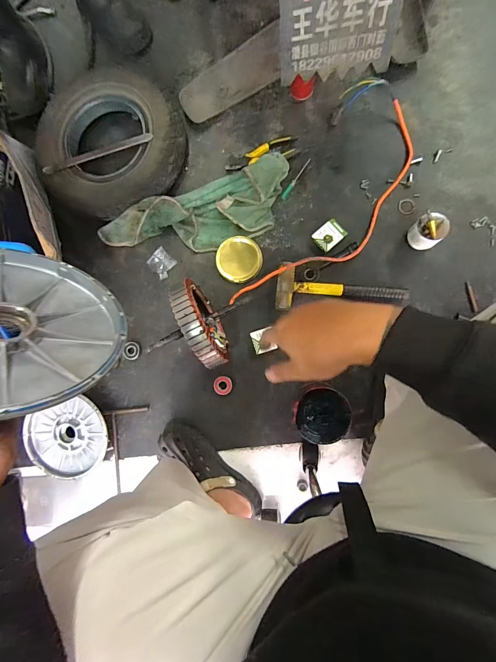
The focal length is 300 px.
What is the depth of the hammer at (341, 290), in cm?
73.3
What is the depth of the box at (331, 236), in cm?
76.2
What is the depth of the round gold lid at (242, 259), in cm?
78.9
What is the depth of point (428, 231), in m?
0.675
